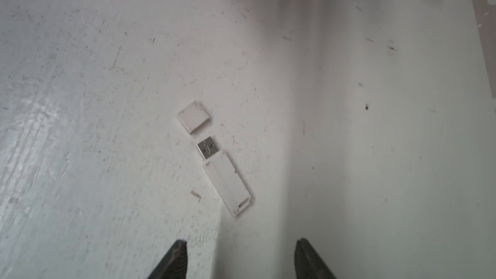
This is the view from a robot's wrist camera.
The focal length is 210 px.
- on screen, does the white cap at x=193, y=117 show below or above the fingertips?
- Above.
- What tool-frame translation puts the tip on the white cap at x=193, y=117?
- 3.5 cm to the left, 3.0 cm up, 7.5 cm forward.
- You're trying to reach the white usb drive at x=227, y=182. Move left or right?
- Left.
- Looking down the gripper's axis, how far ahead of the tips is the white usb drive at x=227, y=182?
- 5.3 cm.
